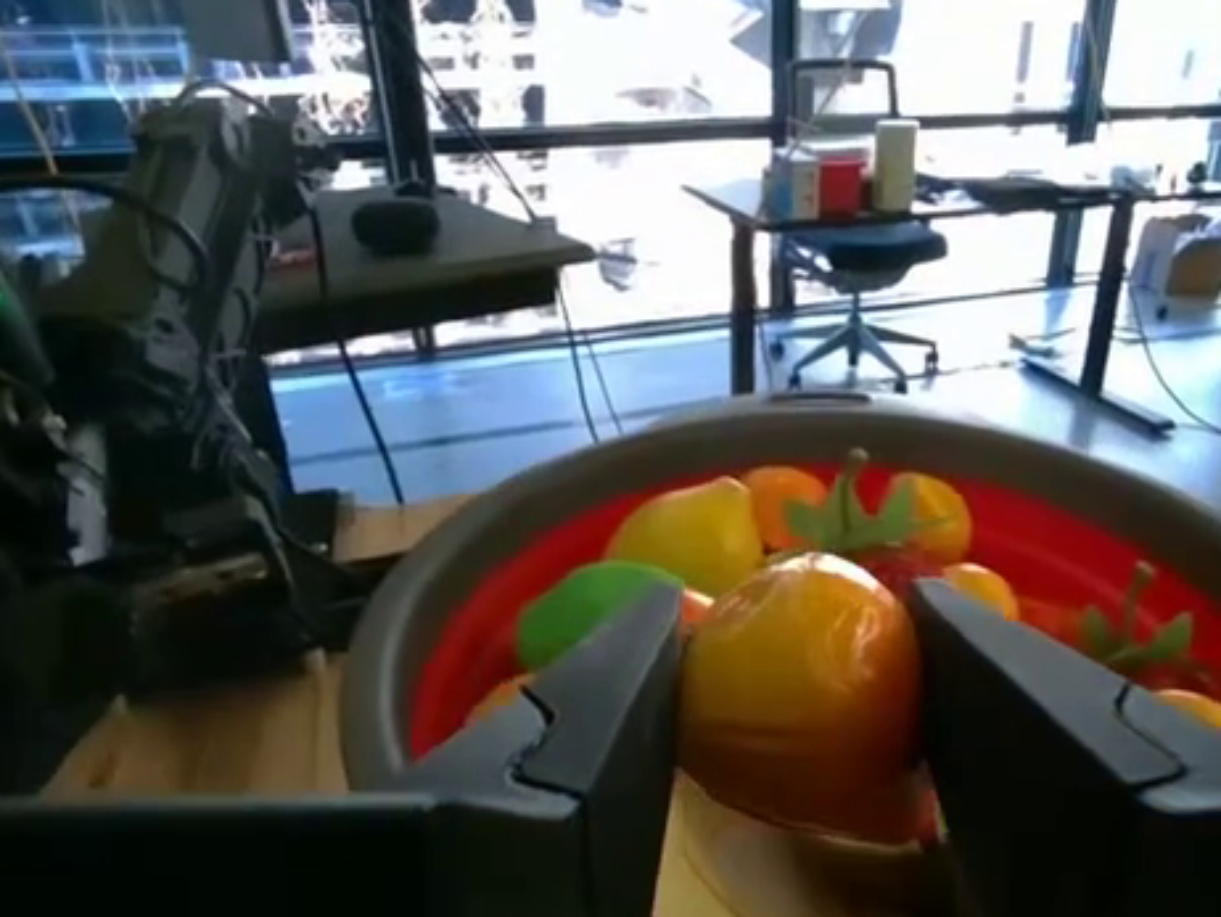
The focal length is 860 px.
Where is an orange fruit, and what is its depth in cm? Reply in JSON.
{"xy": [799, 675], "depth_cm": 8.8}
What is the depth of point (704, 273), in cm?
370.5
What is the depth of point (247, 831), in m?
0.034
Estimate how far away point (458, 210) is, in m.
1.043
